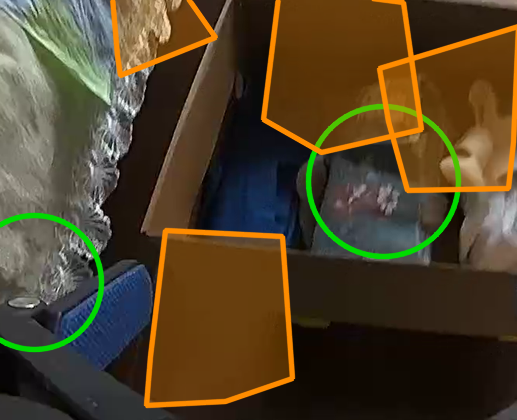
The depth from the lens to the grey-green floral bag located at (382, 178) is 442 millimetres.
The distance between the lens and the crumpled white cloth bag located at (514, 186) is 425 millimetres.
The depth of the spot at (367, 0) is 454 millimetres.
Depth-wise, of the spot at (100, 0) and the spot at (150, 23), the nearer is the spot at (100, 0).
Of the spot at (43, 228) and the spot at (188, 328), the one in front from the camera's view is the spot at (43, 228).
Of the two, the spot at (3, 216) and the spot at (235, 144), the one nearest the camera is the spot at (3, 216).
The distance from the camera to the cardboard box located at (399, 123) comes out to 451 millimetres.
